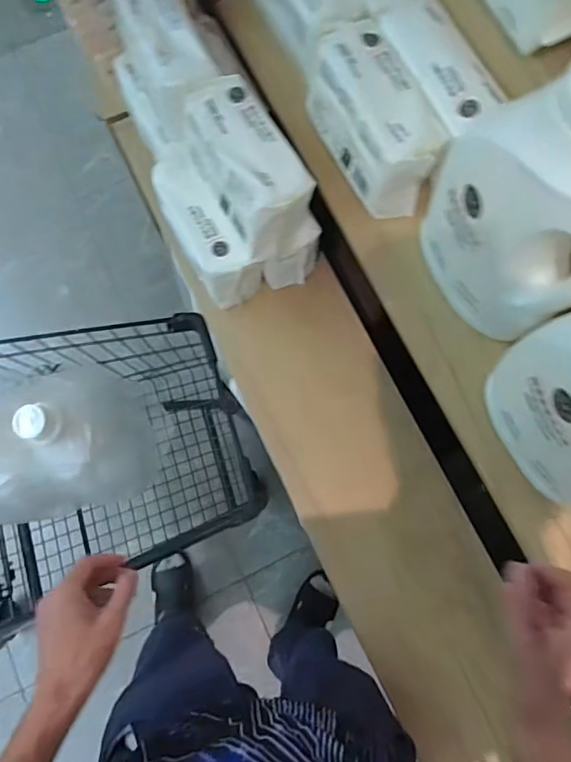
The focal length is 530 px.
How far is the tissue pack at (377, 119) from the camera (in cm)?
61.4
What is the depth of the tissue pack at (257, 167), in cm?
63.2
